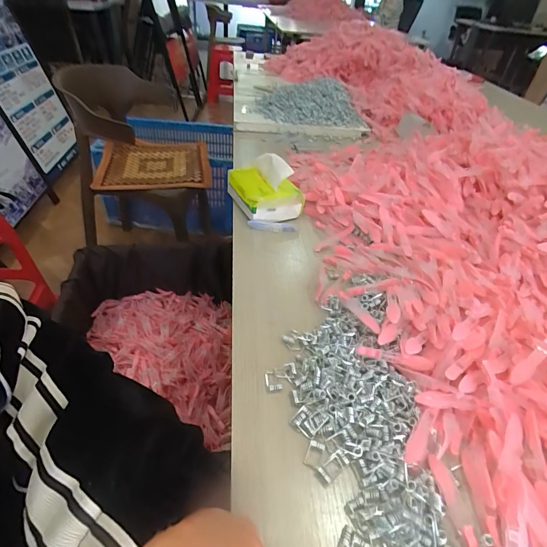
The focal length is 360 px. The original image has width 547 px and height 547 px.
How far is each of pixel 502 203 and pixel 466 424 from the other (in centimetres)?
38.9

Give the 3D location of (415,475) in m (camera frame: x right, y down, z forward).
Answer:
(0.119, 0.169, 0.303)

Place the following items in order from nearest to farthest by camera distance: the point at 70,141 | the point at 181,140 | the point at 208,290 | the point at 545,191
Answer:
the point at 545,191 < the point at 208,290 < the point at 181,140 < the point at 70,141

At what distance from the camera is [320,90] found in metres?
0.95

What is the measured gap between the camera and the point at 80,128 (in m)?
1.26

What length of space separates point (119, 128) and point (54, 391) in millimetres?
1062

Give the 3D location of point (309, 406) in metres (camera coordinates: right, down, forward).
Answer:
(0.034, 0.127, 0.346)

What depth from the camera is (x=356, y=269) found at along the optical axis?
50.4cm

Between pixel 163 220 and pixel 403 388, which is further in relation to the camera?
pixel 163 220

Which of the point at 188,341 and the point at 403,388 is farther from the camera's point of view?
the point at 188,341

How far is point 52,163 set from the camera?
6.719 feet

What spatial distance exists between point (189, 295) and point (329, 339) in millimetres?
856

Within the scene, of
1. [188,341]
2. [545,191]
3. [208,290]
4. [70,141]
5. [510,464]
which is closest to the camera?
[510,464]

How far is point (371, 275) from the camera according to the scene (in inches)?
19.30

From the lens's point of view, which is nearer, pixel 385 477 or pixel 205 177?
pixel 385 477

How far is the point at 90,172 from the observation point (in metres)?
1.26

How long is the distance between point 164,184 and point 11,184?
2.775 ft

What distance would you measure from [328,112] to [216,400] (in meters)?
0.81

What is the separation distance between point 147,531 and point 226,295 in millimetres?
1002

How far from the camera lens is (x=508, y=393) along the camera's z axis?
1.131ft

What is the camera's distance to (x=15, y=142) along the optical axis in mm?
1722

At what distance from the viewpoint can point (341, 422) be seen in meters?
0.33

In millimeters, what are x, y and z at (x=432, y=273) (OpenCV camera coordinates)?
(210, 0, 477)
